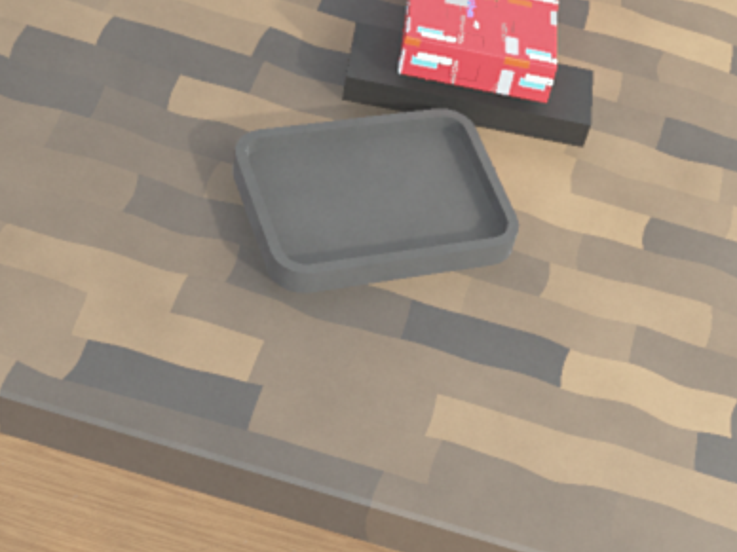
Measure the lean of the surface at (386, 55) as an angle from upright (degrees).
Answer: 90 degrees
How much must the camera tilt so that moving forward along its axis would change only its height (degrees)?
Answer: 41 degrees
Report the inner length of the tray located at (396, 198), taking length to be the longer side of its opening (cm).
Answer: 10.5 centimetres
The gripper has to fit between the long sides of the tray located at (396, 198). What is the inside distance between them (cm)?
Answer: 7.5 centimetres
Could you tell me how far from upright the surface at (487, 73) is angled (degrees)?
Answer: 9 degrees
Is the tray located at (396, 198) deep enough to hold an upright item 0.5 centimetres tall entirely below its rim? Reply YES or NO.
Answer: YES
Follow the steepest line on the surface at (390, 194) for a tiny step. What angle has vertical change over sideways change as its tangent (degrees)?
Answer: 0 degrees
